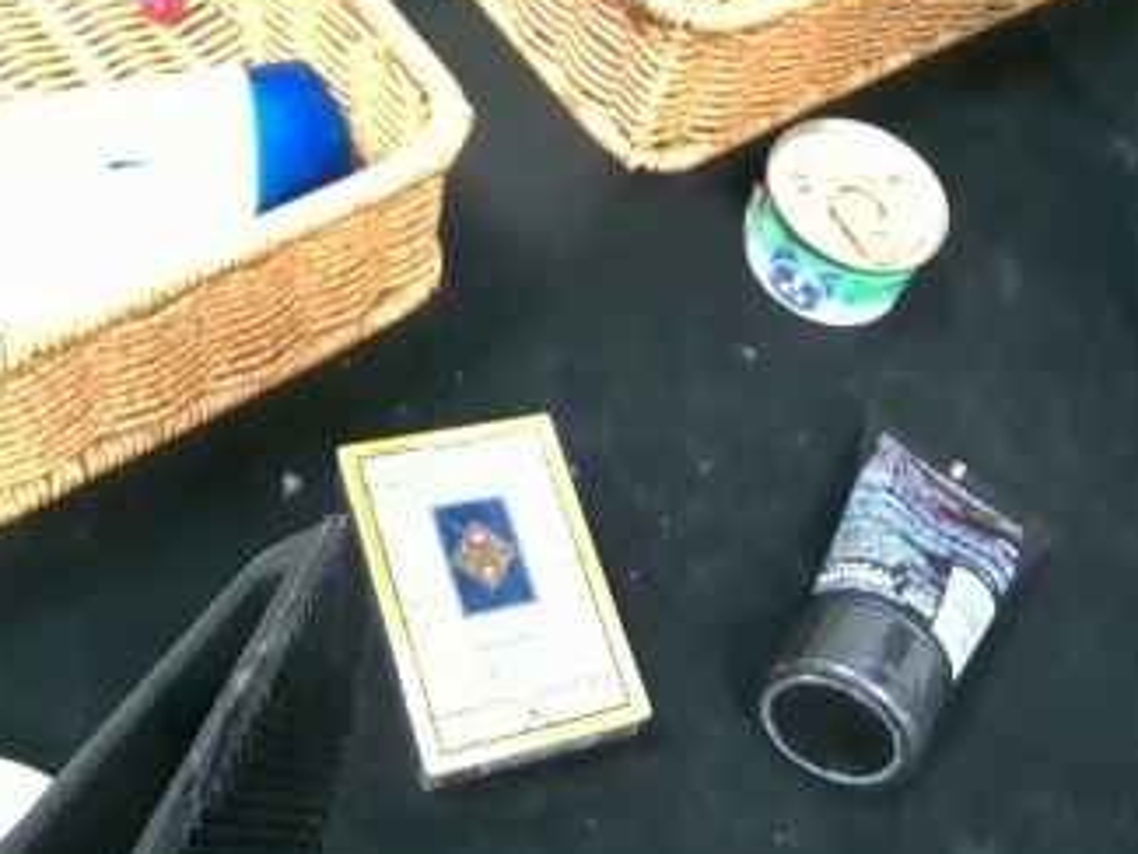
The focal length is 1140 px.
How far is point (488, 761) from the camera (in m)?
0.288
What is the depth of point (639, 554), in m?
0.336
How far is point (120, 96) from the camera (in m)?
0.310
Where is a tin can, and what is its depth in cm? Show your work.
Location: (849, 201)
Endpoints: (774, 298), (899, 142)
Apparent size = √((899 - 774)² + (298 - 142)²) = 200 px
True size ≈ 6.9 cm
Depth = focal length · true size / apparent size = 1140 · 6.9 / 200 = 39.3 cm
